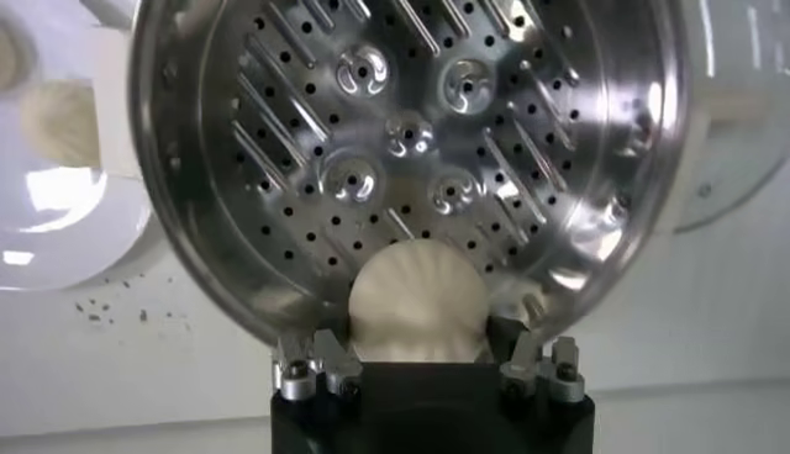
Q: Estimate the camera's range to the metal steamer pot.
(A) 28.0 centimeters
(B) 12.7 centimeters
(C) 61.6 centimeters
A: A
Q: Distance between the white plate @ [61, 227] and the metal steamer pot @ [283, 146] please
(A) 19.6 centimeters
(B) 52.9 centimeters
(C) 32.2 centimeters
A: C
